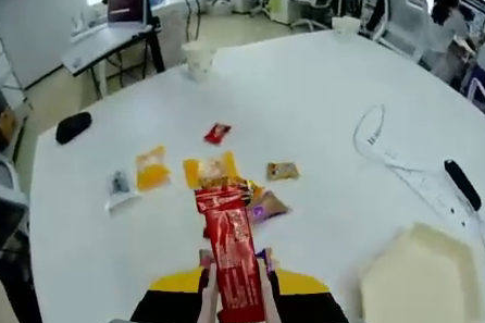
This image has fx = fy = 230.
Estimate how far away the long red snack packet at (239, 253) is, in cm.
13.8
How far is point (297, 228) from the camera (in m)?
0.267
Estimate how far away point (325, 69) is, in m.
0.541
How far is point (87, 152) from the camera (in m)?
0.378
